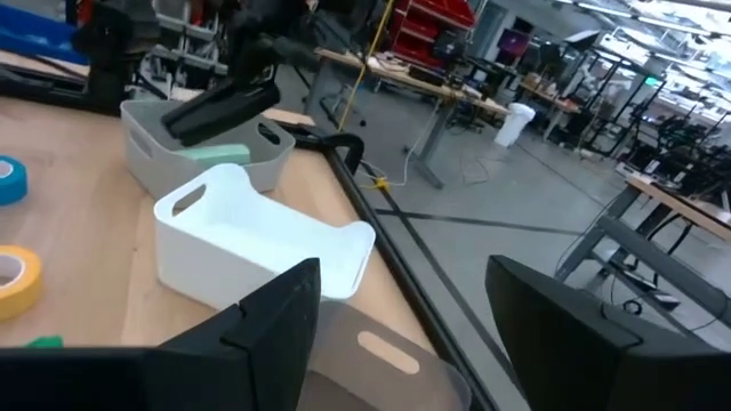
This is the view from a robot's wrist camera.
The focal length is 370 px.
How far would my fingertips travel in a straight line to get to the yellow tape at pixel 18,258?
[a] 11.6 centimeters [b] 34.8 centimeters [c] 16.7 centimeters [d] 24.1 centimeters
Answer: b
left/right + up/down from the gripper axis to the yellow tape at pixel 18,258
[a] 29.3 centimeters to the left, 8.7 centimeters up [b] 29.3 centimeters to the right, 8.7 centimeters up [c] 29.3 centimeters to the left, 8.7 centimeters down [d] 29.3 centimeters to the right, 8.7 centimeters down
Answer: c
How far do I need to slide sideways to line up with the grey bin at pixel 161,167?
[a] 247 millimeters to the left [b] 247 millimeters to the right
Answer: a
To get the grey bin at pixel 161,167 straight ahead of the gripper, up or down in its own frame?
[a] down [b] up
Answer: a
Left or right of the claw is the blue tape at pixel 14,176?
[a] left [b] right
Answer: a
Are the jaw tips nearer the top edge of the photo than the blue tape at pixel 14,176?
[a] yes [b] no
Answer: b
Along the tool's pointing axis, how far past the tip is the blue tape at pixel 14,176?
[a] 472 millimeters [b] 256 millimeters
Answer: b
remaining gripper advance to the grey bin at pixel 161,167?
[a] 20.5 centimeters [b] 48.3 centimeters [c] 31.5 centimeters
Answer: c
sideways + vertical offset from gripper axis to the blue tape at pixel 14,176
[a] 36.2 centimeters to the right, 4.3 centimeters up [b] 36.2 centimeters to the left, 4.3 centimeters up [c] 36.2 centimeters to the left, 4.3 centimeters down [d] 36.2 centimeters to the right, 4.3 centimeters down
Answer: c
